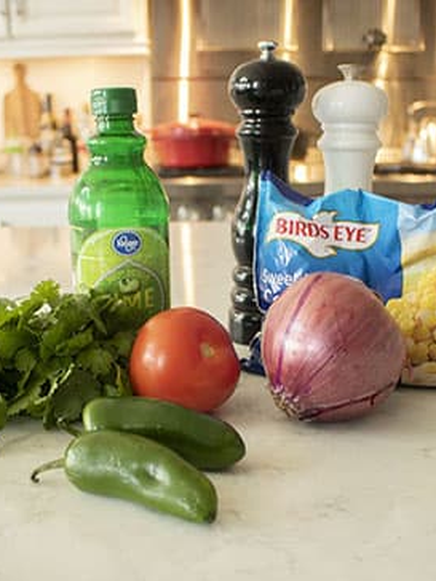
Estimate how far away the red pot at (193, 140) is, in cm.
274.2
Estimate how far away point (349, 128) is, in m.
0.815
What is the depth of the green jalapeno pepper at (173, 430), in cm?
54.6
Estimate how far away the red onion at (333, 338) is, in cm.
61.2
